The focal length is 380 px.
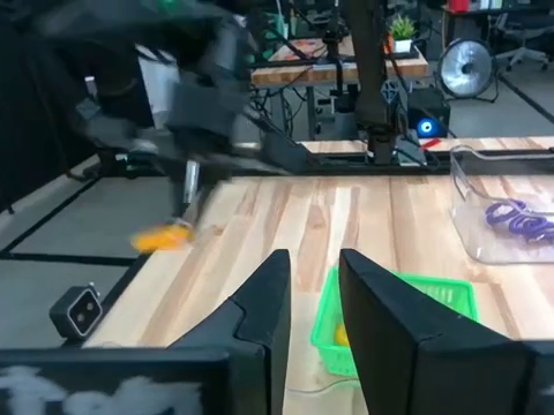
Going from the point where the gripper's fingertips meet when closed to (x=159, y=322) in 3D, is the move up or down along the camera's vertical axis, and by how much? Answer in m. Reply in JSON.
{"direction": "down", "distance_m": 0.125}

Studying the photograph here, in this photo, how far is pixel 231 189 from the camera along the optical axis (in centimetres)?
75.9

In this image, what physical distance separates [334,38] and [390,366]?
2065 mm

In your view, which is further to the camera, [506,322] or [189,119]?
[506,322]

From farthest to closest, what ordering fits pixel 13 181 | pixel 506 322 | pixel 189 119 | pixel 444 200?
pixel 13 181 → pixel 444 200 → pixel 506 322 → pixel 189 119

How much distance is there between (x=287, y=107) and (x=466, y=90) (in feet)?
7.634

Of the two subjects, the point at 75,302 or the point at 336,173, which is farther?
the point at 336,173

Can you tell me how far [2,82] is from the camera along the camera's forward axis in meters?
2.482

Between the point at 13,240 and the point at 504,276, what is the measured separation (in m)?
2.686

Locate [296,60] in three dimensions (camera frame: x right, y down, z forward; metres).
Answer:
(0.094, -0.714, 1.812)

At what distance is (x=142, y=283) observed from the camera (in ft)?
1.771

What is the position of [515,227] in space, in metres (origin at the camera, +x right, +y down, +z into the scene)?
(0.331, 0.028, 0.509)

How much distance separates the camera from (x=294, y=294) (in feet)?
1.593

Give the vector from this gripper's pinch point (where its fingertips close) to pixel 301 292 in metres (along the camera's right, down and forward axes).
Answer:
(0.019, 0.092, 0.379)

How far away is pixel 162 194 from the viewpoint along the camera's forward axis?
8.734ft

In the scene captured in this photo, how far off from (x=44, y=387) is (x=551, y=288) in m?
0.547

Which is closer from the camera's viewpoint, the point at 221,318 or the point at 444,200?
the point at 221,318

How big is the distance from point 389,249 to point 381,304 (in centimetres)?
49.2

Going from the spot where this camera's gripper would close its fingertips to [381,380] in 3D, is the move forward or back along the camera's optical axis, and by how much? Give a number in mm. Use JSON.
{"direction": "back", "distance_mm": 34}

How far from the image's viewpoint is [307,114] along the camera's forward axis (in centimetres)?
217.9

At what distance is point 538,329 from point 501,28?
4.733 m

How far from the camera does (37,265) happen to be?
2070 mm

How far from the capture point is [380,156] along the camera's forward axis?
734mm

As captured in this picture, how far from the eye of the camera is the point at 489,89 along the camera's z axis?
390.1cm

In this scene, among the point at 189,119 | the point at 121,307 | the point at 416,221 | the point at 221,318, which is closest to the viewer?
the point at 221,318

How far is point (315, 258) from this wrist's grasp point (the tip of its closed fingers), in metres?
0.439

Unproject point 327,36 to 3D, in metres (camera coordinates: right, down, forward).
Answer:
(0.264, -0.895, 1.941)
